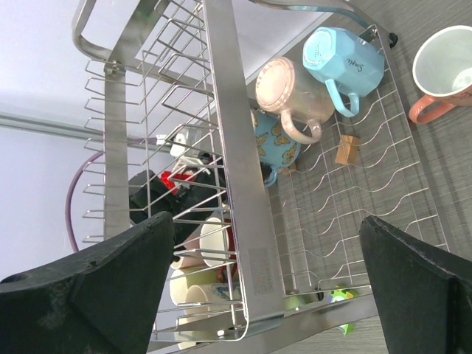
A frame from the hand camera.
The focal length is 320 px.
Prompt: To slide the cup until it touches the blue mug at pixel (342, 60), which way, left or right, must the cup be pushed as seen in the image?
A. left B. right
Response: A

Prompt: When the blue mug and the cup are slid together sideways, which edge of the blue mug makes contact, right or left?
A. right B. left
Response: A

